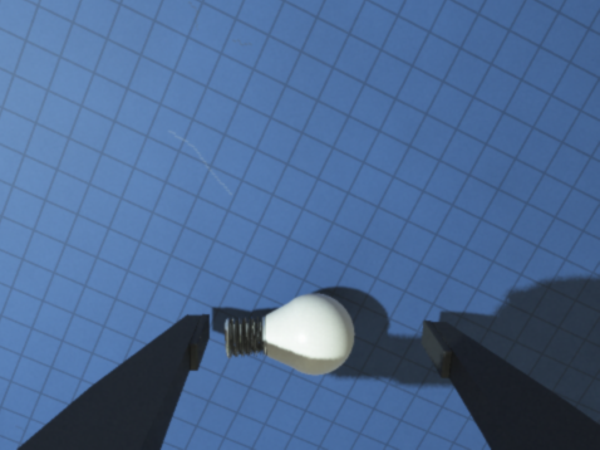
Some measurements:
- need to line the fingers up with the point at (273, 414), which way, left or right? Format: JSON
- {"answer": "left"}
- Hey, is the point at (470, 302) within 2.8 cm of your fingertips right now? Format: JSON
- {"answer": false}
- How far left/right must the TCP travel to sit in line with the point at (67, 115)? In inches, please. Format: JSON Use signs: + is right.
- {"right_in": -3}
